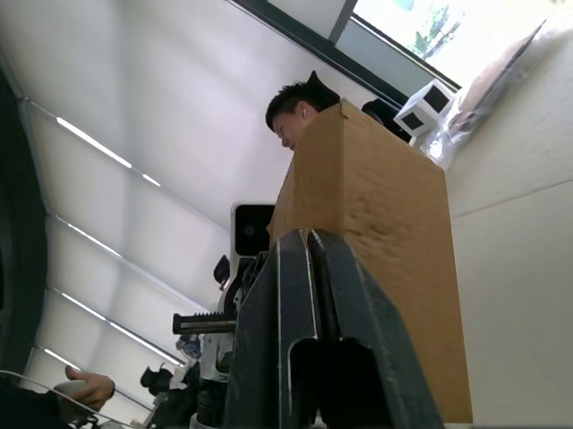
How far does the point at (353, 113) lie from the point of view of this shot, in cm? 12.3 centimetres.
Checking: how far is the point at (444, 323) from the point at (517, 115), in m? 0.443 metres.
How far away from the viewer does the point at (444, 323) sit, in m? 0.117 metres.
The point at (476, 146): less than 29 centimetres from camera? Nope.
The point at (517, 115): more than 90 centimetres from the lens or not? Nope.
